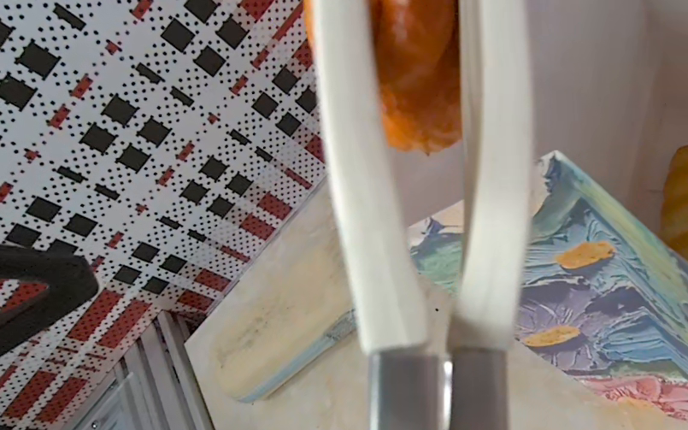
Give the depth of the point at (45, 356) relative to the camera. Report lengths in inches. Around 25.6 in.
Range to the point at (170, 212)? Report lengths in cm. Around 61.8 cm.
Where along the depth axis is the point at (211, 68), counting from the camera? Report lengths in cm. Around 55.6 cm.
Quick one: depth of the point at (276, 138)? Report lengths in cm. Around 62.3 cm.
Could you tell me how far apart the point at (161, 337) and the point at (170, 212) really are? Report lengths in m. Around 0.140 m.
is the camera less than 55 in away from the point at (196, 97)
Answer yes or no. Yes.
